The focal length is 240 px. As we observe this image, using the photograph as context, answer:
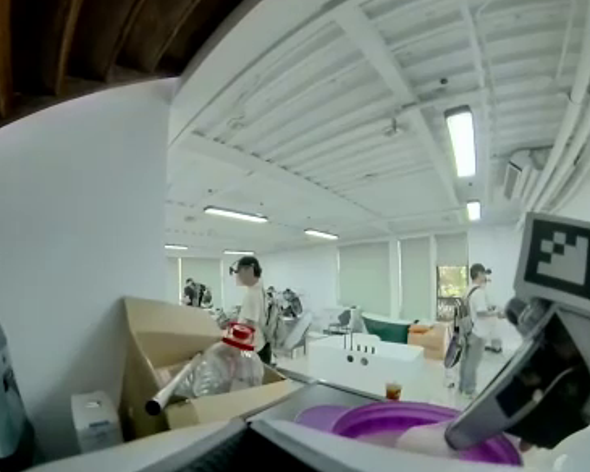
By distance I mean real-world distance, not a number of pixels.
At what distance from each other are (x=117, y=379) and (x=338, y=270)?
526.4cm

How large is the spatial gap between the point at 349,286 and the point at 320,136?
12.821 feet

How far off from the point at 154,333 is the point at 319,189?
3201 millimetres

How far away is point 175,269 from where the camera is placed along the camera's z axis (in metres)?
4.891

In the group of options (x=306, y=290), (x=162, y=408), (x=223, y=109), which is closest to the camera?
(x=162, y=408)

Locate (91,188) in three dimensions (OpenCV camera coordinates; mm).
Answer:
(-975, -294, 976)

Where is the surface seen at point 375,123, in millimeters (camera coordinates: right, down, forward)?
(646, -899, 1953)

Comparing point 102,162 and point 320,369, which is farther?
point 320,369

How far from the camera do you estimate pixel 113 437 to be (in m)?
0.482

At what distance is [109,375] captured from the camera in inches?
33.42

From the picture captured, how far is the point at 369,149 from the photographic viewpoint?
2724 millimetres

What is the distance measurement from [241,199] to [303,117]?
200.9cm

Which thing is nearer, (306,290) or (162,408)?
(162,408)

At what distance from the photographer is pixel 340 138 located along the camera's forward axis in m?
2.449

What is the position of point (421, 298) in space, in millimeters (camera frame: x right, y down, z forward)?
(2715, 1203, 4943)

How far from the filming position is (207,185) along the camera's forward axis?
325.3 centimetres

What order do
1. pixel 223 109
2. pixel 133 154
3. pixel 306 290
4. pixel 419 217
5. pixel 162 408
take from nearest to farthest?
pixel 162 408 < pixel 133 154 < pixel 223 109 < pixel 419 217 < pixel 306 290

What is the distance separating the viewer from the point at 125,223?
3.623 ft

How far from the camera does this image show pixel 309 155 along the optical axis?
2842 mm

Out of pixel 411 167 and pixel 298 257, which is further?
pixel 298 257

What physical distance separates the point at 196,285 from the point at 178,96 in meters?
3.677

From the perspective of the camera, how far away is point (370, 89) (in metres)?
1.846

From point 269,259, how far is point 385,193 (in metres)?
3.108
